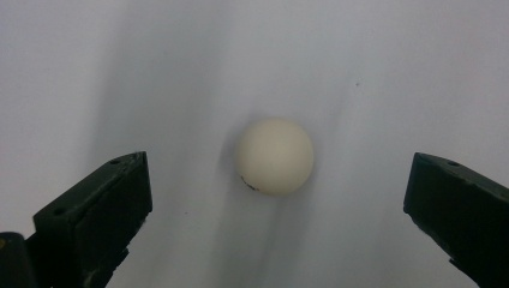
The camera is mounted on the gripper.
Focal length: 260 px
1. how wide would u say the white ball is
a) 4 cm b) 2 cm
a
